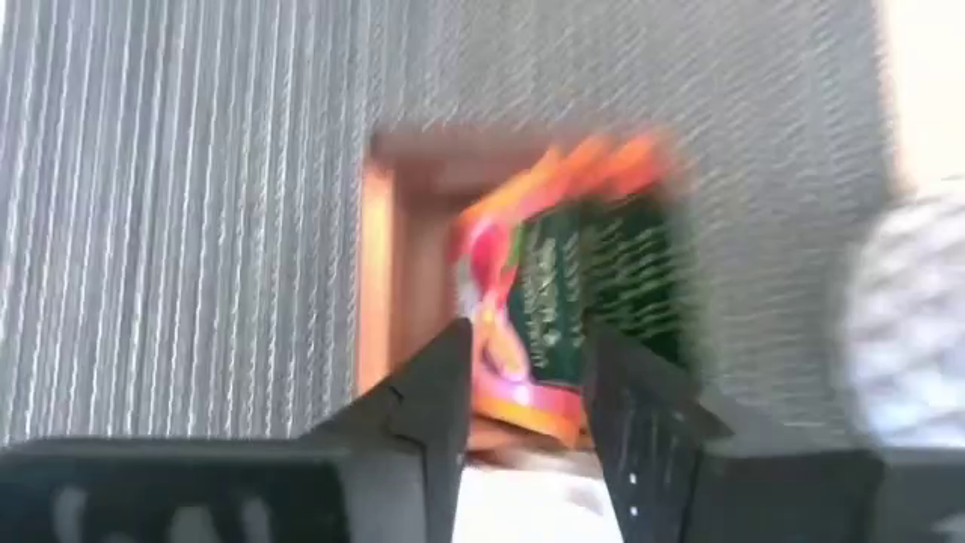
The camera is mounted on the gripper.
the orange-and-green tea sachet at column 566, row 302 side-to-side offset (centimetres; positive means right) = 1.1
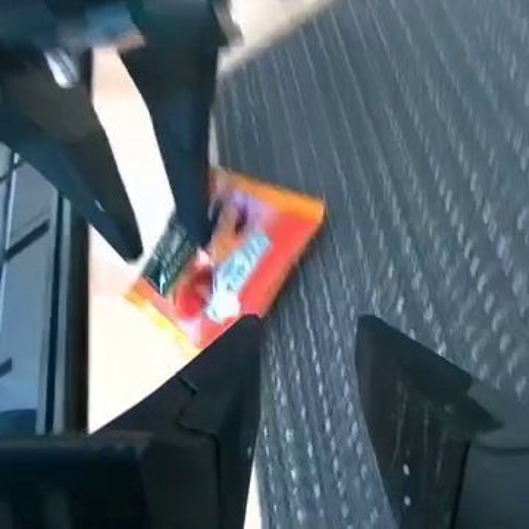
the sachet at column 234, row 265 side-to-side offset (centimetres; use signs: + is right) = -2.3
